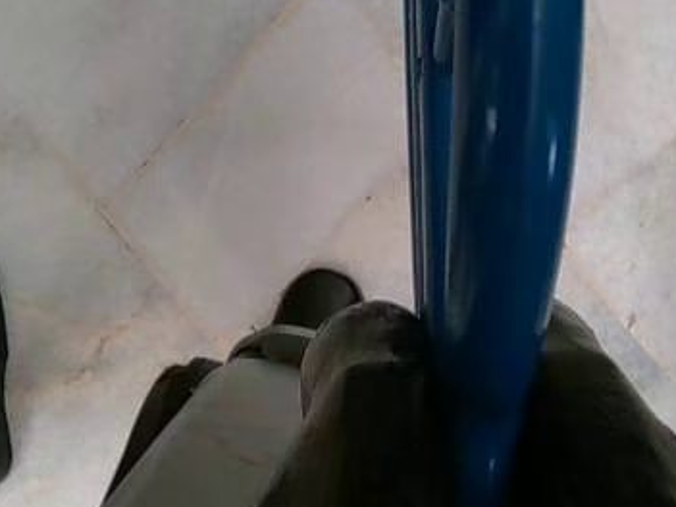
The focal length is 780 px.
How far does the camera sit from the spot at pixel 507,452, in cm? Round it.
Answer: about 7 centimeters
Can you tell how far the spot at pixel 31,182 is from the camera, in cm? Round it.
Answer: about 62 centimeters
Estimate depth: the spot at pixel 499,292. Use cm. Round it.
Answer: about 6 centimeters
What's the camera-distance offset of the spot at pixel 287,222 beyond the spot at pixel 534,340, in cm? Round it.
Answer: about 56 centimeters
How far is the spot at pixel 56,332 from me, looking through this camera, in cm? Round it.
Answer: about 63 centimeters
